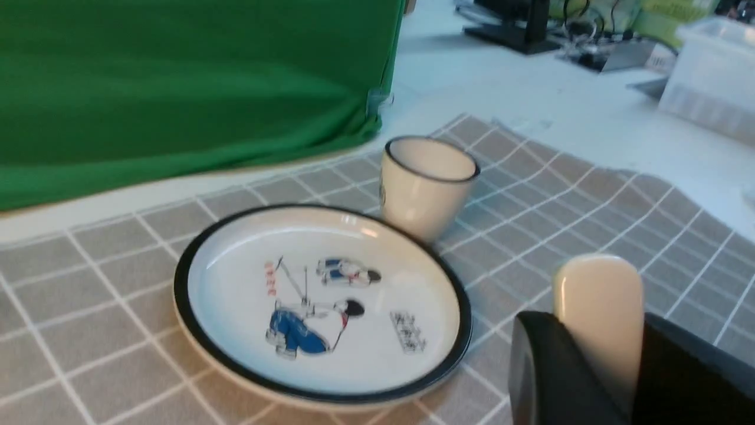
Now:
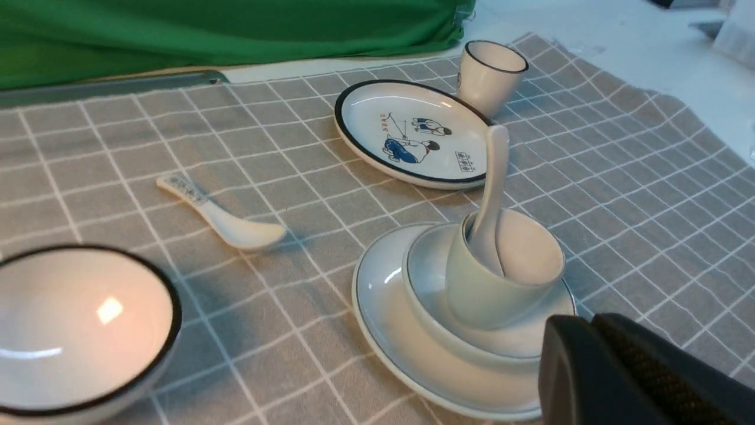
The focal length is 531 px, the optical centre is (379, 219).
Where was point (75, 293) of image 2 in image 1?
out of view
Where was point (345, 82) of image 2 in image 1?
[211, 213]
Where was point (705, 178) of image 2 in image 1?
[730, 284]
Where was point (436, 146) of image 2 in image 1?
[359, 309]
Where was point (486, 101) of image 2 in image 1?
[427, 222]
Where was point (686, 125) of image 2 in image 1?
[678, 210]
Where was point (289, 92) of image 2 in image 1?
[106, 245]
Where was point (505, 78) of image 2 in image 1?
[450, 190]
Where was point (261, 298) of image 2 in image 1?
out of view
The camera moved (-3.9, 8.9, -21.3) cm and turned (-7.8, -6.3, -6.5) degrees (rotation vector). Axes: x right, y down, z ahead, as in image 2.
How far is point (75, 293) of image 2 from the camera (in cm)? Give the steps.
Match in image 1: out of view, so can't triangulate
Estimated depth ≈ 30.9 cm
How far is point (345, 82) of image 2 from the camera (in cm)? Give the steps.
Match in image 1: (211, 213)
Lens distortion: small
Without the rotation = (211, 213) rotated by (7.8, 6.3, 6.5) degrees = (277, 126)
Shift in x = 277 - 345 = -68 px
Pixels from centre = 277 - 379 = -102 px
Depth = (focal length · move right - pixels from centre · move ahead) / shift = (531 · (-3.9) - (-102) · (-21.3)) / (-68) = (-2070.9 - 2172.6) / (-68) = -4243.5 / (-68) = 62.4 cm
